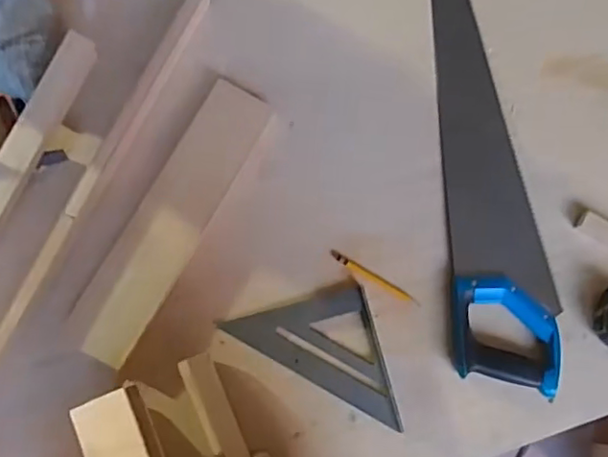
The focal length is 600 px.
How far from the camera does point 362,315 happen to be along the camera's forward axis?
2.345 ft

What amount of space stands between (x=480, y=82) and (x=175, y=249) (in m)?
0.447

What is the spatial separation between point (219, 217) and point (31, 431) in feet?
1.039

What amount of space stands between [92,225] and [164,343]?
0.515 feet

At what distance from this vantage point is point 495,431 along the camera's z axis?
0.688 m

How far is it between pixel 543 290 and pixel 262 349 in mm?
355

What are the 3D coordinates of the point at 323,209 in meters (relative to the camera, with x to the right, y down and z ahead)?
(0.024, -0.019, 0.744)

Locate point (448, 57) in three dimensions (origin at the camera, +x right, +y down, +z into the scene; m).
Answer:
(0.187, -0.217, 0.806)

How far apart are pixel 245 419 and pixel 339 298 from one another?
17.9 cm

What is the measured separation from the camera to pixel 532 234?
75.3 cm

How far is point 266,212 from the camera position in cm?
73.8

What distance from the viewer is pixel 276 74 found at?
30.46 inches

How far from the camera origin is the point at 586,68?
2.720 feet

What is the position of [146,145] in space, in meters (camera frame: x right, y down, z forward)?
(-0.184, -0.093, 0.726)

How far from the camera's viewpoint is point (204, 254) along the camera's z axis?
71.6 cm

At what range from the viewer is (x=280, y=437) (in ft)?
2.242

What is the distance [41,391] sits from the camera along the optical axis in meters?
0.657

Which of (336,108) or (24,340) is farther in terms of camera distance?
(336,108)

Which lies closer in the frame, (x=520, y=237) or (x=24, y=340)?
(x=24, y=340)

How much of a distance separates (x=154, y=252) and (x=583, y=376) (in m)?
0.541
